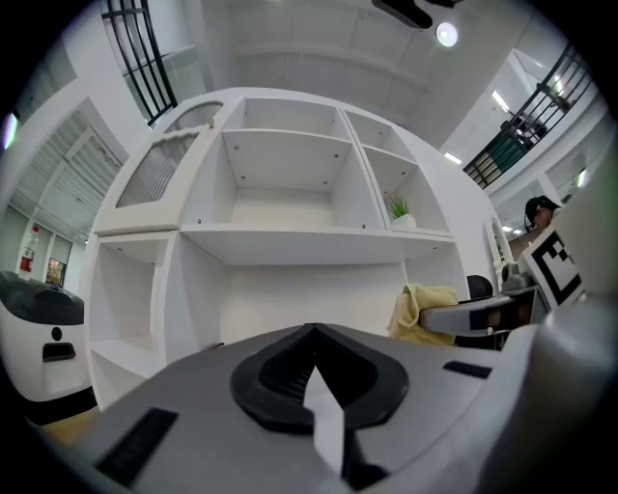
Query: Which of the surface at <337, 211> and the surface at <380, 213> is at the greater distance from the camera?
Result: The surface at <337, 211>.
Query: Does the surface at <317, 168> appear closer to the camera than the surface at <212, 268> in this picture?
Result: No.
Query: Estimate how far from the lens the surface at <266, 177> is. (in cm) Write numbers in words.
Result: Fifty centimetres.
